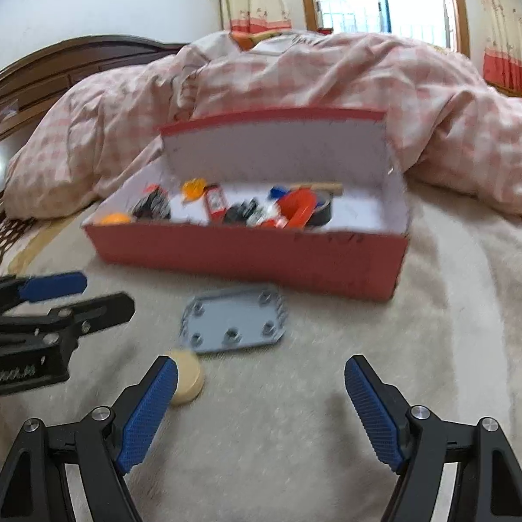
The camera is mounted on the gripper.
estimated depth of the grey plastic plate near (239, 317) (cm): 16.6
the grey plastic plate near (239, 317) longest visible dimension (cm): 6.7
